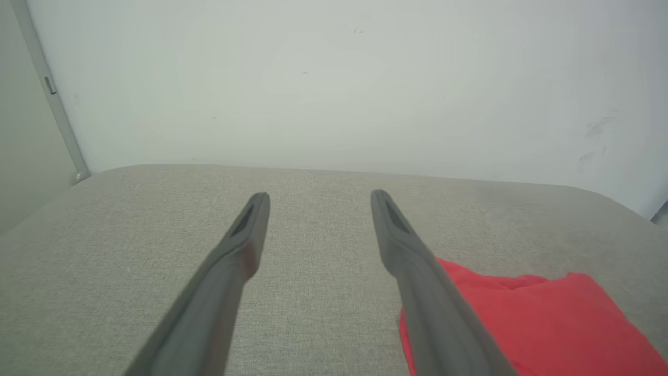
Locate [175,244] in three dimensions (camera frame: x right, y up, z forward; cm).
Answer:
(-18.4, -7.6, 29.1)

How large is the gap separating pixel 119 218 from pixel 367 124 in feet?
1.705

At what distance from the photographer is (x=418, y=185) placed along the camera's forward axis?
0.475m

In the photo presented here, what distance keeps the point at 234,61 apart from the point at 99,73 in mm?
306

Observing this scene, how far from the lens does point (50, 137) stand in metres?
0.551

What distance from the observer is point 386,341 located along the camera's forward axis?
0.222 m

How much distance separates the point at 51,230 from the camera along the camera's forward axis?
300 millimetres

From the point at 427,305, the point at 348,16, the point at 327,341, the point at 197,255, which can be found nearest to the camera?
the point at 427,305

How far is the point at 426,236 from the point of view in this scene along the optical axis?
1.125ft

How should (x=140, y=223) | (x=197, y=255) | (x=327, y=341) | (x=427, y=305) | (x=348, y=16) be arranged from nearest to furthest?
(x=427, y=305)
(x=327, y=341)
(x=197, y=255)
(x=140, y=223)
(x=348, y=16)

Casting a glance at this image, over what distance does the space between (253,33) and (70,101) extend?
0.472 metres

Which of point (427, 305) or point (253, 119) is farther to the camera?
point (253, 119)

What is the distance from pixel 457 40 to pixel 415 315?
2.165 feet

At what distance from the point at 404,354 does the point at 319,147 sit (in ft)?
1.692

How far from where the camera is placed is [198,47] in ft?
1.760

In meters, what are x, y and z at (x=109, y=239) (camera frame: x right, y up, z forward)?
(-0.265, -0.072, 0.291)

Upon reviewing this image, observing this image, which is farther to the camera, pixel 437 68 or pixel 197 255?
pixel 437 68

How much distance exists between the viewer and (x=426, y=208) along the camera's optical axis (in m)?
0.406

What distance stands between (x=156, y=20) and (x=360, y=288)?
0.634m

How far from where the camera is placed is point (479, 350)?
5.1cm

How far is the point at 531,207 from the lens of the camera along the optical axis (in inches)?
17.65

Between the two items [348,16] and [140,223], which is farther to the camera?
[348,16]

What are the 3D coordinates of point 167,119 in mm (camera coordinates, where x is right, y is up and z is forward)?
(-403, 144, 608)
